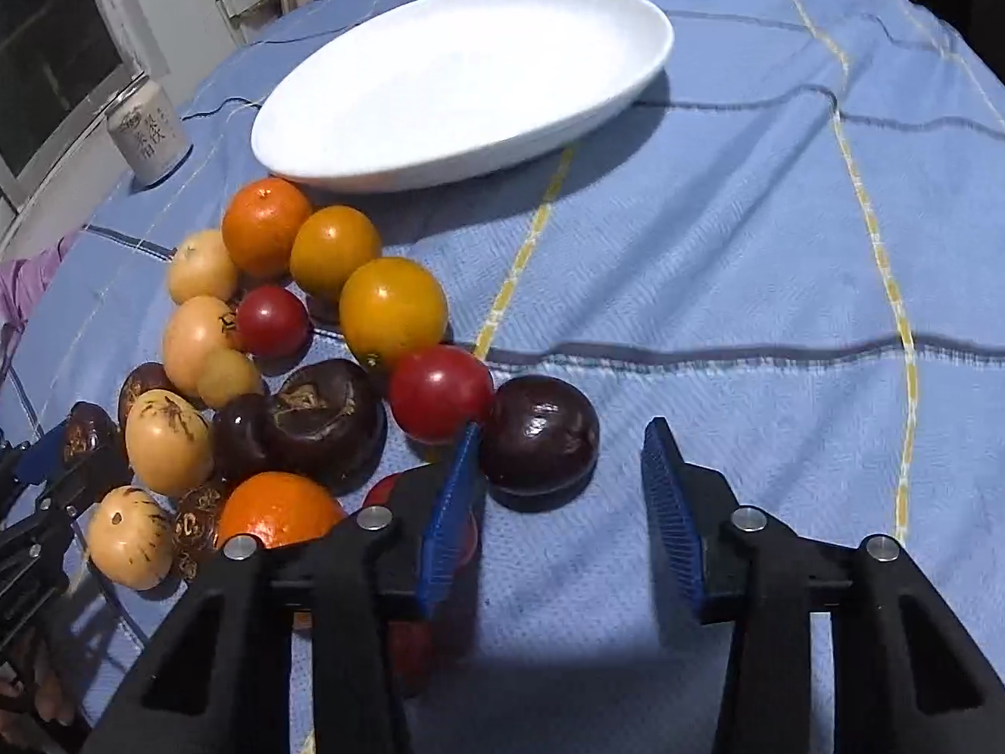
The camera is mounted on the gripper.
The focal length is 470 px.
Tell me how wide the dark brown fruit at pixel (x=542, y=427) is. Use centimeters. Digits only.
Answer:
3.0
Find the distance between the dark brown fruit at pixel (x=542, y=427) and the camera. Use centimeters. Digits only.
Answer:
11.6
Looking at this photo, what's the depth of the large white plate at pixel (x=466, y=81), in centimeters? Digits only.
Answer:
26.1
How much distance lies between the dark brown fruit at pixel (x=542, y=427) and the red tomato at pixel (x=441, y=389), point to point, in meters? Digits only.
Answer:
0.031
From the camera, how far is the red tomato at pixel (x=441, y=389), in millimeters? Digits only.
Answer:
126
